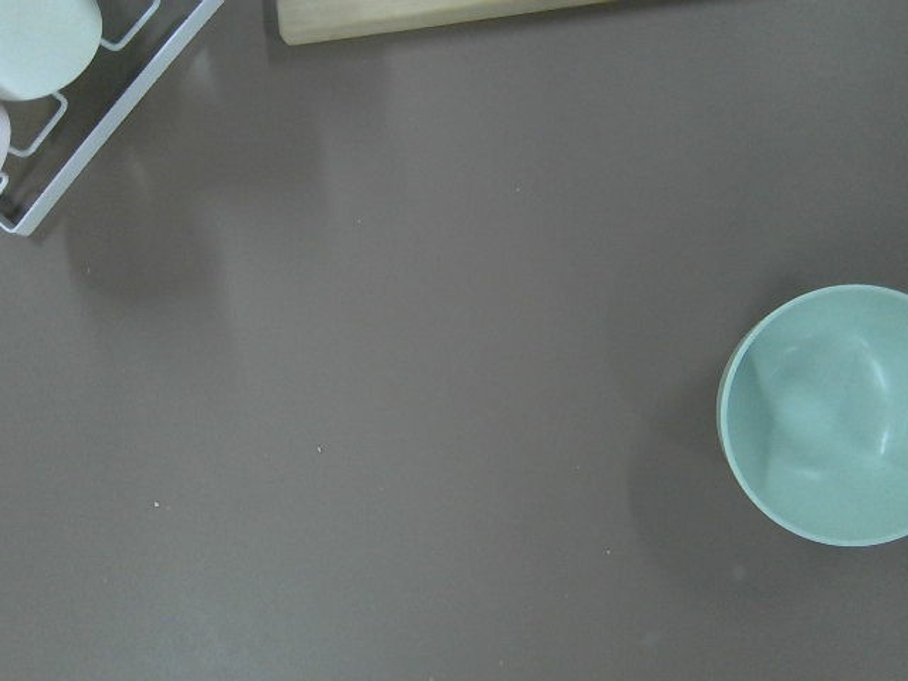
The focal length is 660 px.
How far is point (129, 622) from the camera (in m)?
0.413
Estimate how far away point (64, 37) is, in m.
0.317
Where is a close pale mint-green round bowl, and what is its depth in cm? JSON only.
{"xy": [812, 407], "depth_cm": 39.4}
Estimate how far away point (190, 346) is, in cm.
41.3
